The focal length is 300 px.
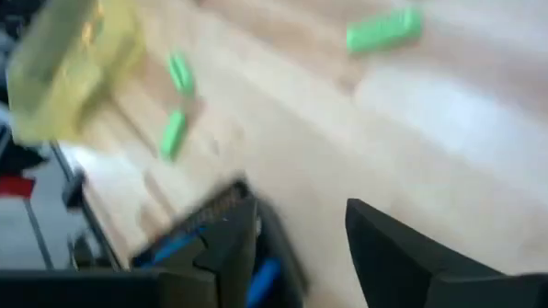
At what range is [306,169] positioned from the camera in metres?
0.27

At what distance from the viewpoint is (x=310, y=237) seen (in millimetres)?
254

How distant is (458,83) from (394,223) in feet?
0.61

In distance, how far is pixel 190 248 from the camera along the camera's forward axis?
68mm

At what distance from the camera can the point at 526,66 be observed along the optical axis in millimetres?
201

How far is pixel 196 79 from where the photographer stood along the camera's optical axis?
36.8 centimetres

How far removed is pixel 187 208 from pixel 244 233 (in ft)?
0.88

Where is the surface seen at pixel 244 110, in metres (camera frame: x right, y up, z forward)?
(-0.032, 0.046, 0.319)

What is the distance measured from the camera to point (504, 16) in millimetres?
214

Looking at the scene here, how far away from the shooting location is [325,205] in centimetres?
25.2

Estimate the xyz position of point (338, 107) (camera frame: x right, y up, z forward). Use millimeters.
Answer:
(57, 41, 265)

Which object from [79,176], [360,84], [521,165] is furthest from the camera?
[79,176]

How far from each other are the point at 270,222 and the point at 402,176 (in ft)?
0.36

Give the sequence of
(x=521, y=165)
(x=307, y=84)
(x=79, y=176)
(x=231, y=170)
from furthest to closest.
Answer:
1. (x=79, y=176)
2. (x=231, y=170)
3. (x=307, y=84)
4. (x=521, y=165)

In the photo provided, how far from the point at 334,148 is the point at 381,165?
0.139ft

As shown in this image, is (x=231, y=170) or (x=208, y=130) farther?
(x=208, y=130)

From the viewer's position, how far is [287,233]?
0.26 m

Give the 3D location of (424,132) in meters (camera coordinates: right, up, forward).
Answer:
(0.113, 0.016, 0.225)

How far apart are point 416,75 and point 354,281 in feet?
0.55

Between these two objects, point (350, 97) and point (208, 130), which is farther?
point (208, 130)

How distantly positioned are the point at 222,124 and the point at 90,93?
0.850ft

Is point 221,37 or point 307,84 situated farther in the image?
point 221,37

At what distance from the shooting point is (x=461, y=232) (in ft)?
0.66
